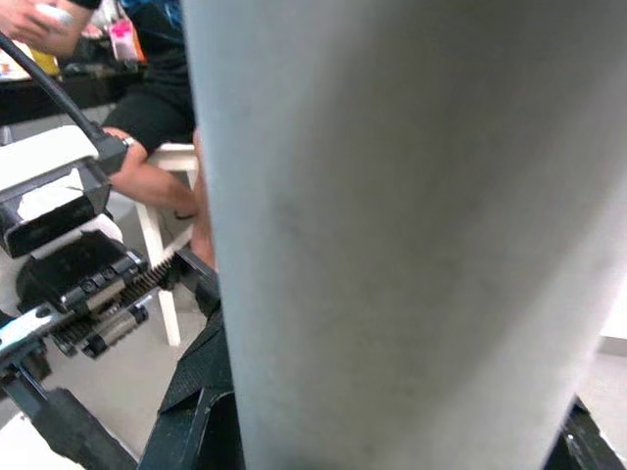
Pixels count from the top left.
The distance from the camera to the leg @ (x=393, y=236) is 0.047 m.
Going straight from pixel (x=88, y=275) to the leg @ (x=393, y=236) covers 0.174 m.
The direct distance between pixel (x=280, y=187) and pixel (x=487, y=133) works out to 0.024 m.
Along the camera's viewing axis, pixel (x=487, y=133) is 0.042 m out.
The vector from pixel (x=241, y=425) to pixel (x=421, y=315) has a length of 0.035 m.
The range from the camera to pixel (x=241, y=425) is 0.063 m.
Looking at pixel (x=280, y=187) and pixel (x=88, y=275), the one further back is pixel (x=88, y=275).
